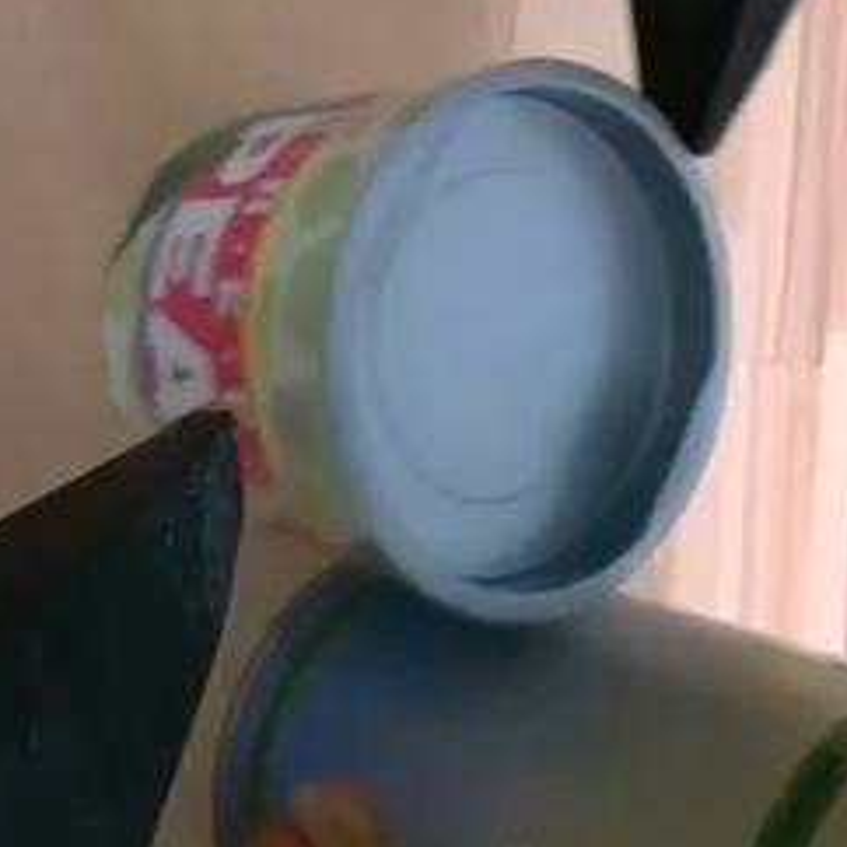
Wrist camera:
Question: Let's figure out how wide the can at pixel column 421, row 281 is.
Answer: 3.2 inches

